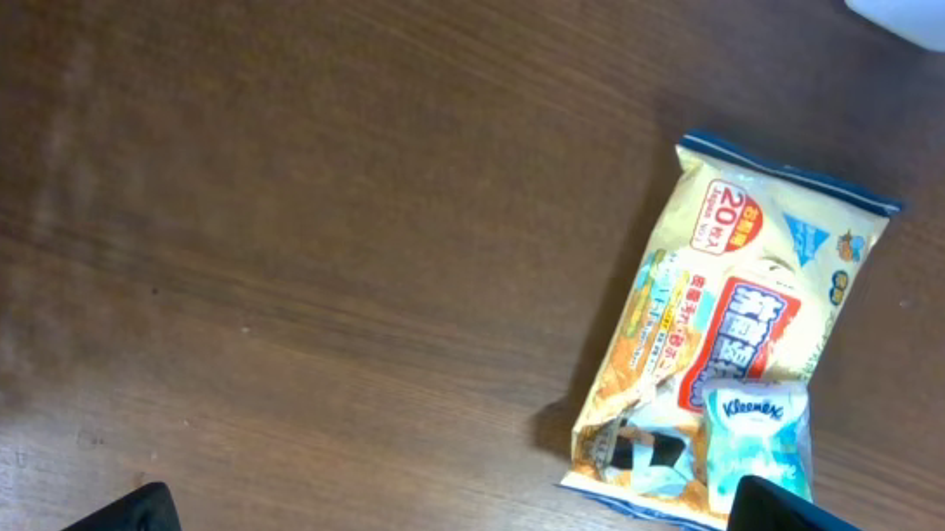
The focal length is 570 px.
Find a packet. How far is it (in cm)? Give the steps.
Location: (766, 233)
Edge pixels: (661, 520), (792, 168)
Size in the image = √((792 - 661)² + (520 - 168)²) = 376 px
Real size ≈ 22.3 cm
Distance = focal length · real size / size in the image = 570 · 22.3 / 376 = 33.8 cm
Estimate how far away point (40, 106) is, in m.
0.284
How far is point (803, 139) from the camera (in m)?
0.343
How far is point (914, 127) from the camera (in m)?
0.352
